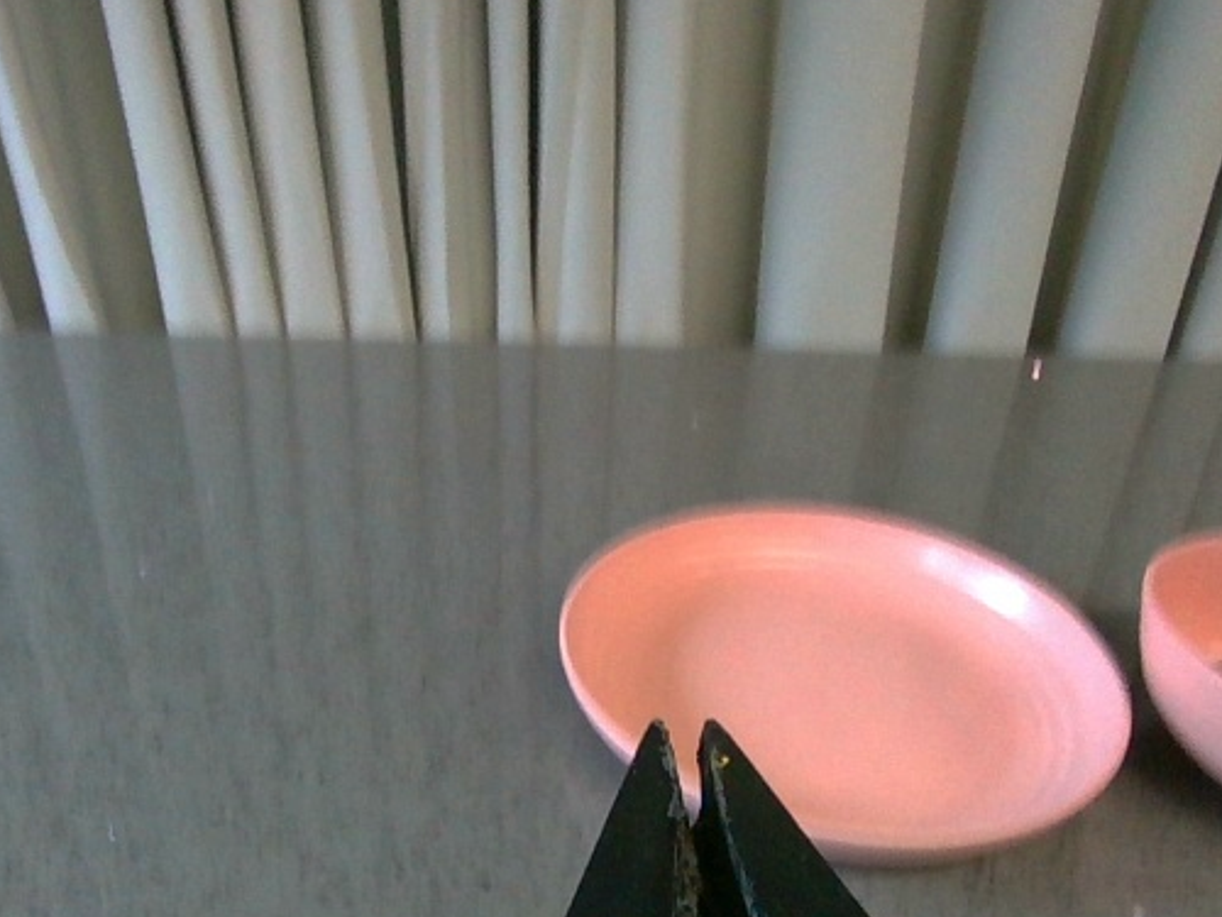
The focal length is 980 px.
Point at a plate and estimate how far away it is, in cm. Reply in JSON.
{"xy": [922, 698], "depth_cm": 35.8}
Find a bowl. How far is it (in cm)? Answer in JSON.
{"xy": [1220, 590], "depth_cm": 36.7}
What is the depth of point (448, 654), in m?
0.386
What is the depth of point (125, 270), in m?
0.743
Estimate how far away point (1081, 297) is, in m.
0.724
